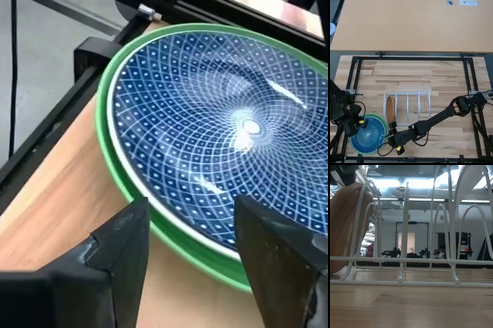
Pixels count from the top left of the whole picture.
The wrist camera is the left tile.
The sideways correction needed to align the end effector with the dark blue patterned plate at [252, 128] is 6.8 cm right.
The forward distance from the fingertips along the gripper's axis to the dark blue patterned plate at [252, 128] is 15.1 cm.
